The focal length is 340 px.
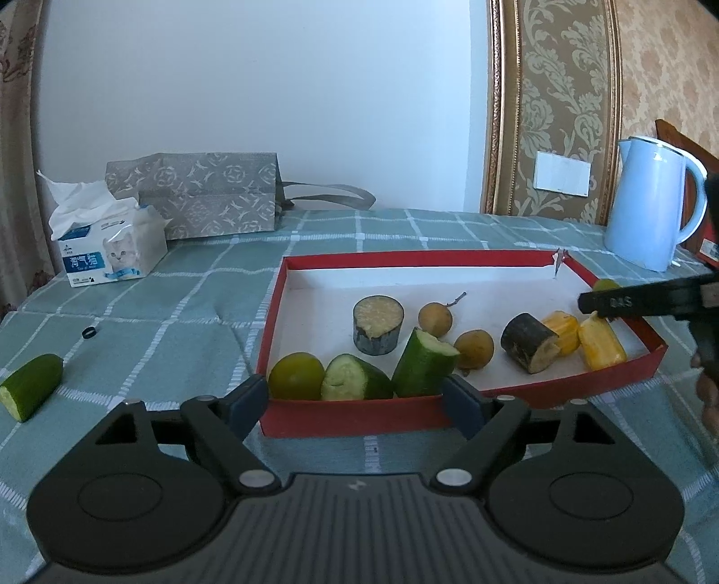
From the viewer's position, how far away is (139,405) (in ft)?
0.273

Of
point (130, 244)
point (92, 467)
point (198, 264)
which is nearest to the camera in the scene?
point (92, 467)

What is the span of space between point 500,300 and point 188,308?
0.305 meters

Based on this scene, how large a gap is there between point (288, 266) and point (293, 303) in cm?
4.2

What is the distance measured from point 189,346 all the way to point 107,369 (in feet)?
0.252

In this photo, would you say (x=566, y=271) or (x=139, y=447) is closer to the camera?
(x=139, y=447)

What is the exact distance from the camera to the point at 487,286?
13.17 inches

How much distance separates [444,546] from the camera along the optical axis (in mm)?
42

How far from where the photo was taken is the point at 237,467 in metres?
0.063

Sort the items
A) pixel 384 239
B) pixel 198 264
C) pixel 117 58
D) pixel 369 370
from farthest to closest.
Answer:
pixel 117 58 > pixel 384 239 > pixel 198 264 > pixel 369 370

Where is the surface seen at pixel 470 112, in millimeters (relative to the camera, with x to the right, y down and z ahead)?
(265, -436, 668)

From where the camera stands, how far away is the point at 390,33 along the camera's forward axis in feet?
1.895

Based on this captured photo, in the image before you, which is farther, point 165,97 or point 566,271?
point 165,97

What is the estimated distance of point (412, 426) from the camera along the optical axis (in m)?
0.178

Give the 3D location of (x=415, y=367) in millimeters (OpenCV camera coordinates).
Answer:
(34, 39, 188)

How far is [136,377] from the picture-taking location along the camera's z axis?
0.209m

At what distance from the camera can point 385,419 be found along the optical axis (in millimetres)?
171

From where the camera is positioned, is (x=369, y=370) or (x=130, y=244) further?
(x=130, y=244)

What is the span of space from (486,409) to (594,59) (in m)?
0.931

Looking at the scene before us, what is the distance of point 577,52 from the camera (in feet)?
1.662

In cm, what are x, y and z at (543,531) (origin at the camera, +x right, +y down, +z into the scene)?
(3.2, 3.9, 4.0)

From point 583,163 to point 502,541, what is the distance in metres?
0.885

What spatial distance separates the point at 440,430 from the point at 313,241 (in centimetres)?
32.7
